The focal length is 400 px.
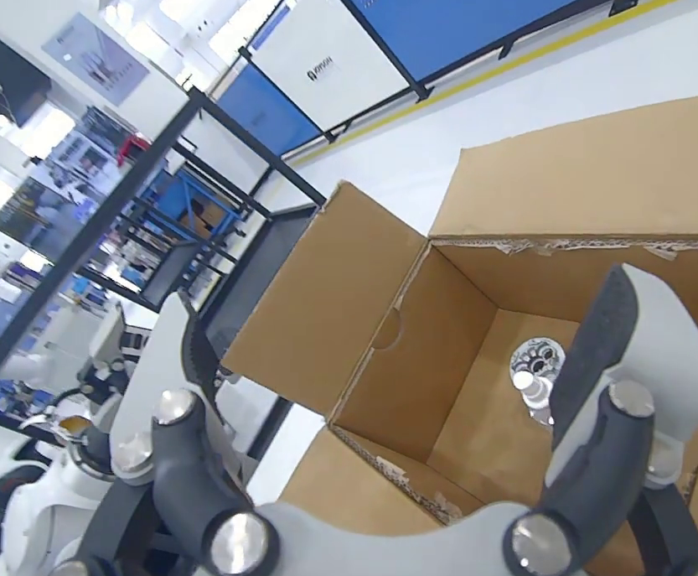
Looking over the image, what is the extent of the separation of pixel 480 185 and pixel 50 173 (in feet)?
12.01

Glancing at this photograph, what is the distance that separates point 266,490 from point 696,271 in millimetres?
701

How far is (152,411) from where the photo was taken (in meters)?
0.09

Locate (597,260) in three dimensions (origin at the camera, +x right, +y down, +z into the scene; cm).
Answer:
(20.2, -1.7, 31.0)

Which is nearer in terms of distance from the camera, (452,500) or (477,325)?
(452,500)

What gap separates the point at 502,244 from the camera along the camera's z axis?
1.225ft

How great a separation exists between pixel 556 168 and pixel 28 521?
1.806 ft

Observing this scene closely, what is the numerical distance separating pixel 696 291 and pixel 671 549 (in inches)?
11.29

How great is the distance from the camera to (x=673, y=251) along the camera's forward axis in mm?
245

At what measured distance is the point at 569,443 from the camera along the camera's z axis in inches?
2.96

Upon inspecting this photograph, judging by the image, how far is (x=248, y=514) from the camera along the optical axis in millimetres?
67

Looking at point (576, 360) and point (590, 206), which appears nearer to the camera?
point (576, 360)

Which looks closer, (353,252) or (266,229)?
(353,252)

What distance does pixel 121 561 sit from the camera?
7.8 centimetres

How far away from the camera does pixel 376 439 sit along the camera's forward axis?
45.0 centimetres

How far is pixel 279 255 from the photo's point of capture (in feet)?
3.09

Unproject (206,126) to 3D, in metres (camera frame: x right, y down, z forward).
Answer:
(-1.211, -1.316, 3.479)

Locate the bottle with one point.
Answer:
(529, 389)
